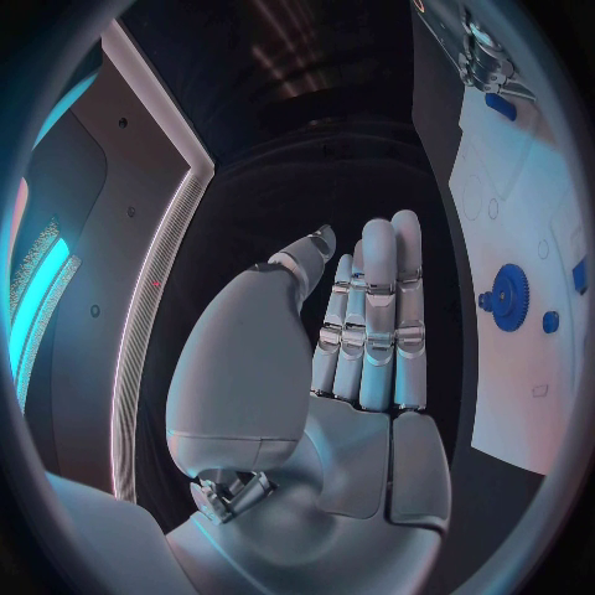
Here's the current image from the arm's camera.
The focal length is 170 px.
Q1. How far into the scene is pixel (244, 164), counting from the camera? I need it in metres. Answer in JSON.
A1. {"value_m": 0.988}

Q2. How far into the scene is pixel (352, 166), counting from the camera? I need it in metres. Answer in JSON.
A2. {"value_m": 0.617}

Q3. How far into the scene is pixel (182, 156), counting from the camera? I need it in metres. Answer in JSON.
A3. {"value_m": 1.043}

Q4. How far into the scene is pixel (295, 129), counting from the camera? I need it in metres. Answer in JSON.
A4. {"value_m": 0.874}

Q5. How far into the scene is pixel (351, 120), counting from the camera? I need it in metres. Answer in JSON.
A5. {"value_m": 0.715}

Q6. How far into the scene is pixel (446, 368), counting from the camera? I need it in metres. Answer in JSON.
A6. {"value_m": 0.338}

Q7. Where along the depth axis is pixel (165, 234), counting from the camera? I need it in metres. Answer in JSON.
A7. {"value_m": 1.027}

